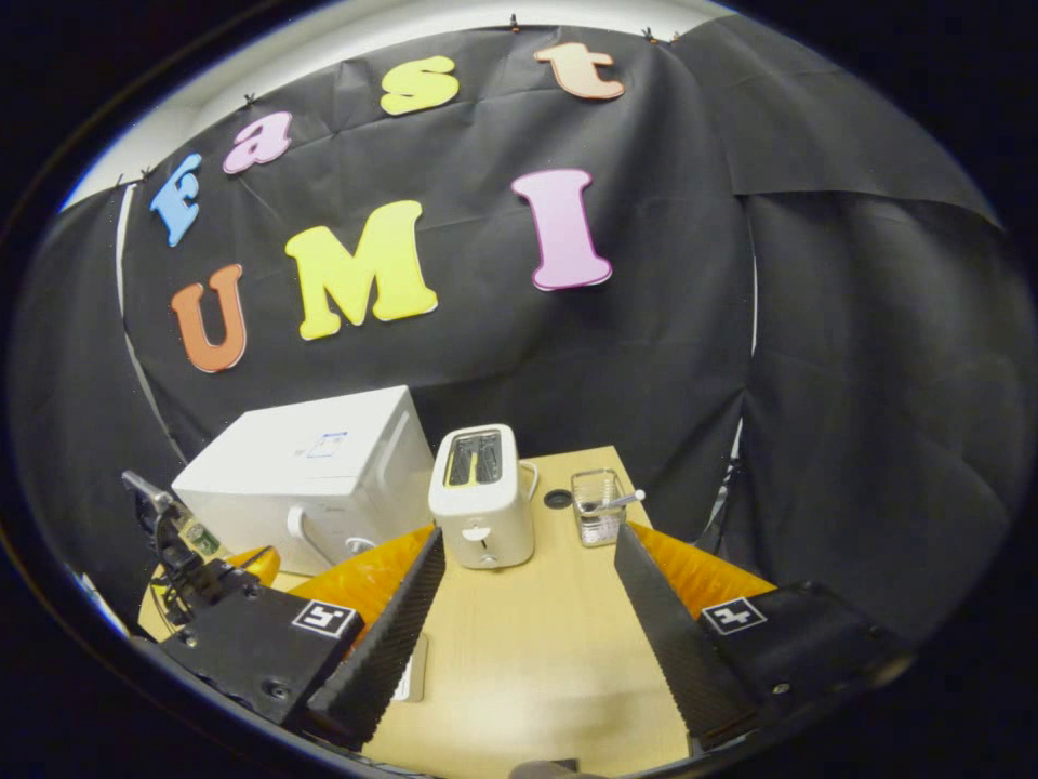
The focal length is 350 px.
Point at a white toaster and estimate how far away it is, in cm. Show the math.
Position in the image: (476, 496)
Edges: (428, 496), (527, 496)
Size in the image = 527 − 428 = 99 px
Actual size ≈ 13.6 cm
Distance from the camera = focal length × actual size / size in the image = 350 × 13.6 / 99 = 48.1 cm
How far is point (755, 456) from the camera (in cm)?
81.8
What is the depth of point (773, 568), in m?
0.724
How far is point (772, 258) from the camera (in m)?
0.568
